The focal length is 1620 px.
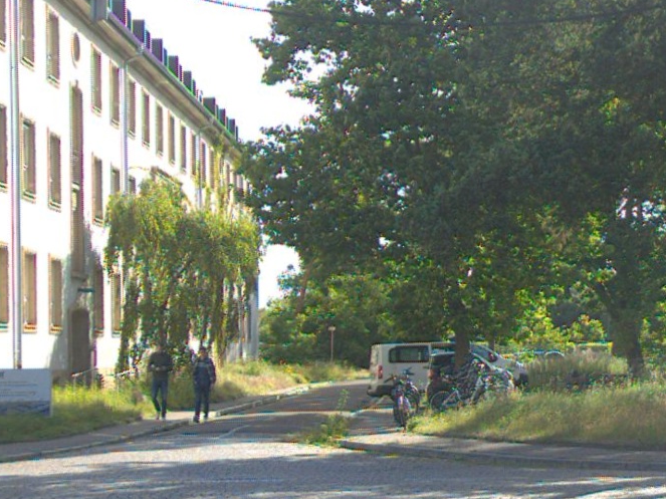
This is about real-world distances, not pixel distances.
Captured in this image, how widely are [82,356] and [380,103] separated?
16116 mm

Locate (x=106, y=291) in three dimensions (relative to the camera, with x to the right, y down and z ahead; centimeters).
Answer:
(-752, 139, 5652)

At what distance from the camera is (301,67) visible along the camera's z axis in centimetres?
4665

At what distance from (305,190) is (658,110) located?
53.3 feet

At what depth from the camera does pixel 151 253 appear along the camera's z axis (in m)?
53.7

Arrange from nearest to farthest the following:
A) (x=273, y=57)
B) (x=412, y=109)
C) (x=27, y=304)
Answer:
(x=412, y=109), (x=273, y=57), (x=27, y=304)

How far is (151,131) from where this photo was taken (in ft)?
215

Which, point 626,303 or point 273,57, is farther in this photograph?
point 626,303

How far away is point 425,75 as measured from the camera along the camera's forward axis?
135 ft

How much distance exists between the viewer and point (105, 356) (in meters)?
56.2

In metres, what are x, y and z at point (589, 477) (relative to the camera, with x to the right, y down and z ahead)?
(3.06, 2.62, 19.27)

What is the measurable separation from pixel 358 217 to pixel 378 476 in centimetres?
2312

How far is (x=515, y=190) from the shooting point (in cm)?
2665

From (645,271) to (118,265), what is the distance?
2361 centimetres

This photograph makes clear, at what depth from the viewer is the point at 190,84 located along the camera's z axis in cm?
8076

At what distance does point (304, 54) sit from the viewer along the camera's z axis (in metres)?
44.9

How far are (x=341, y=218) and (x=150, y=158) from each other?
2289 centimetres

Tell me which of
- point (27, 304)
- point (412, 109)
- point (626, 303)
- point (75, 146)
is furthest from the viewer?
point (626, 303)

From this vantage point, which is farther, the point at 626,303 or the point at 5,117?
the point at 626,303

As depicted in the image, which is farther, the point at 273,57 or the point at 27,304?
the point at 27,304

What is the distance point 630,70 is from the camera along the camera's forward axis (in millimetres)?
26377

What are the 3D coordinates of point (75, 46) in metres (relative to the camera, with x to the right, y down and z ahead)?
(-7.92, -6.02, 53.08)

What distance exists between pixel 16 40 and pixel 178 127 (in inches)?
1055
